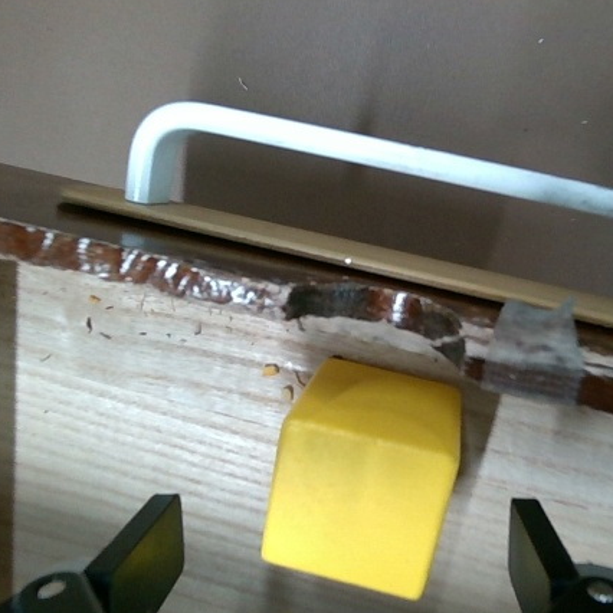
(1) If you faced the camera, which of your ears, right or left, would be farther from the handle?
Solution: left
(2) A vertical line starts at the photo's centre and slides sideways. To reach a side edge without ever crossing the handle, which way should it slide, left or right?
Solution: right
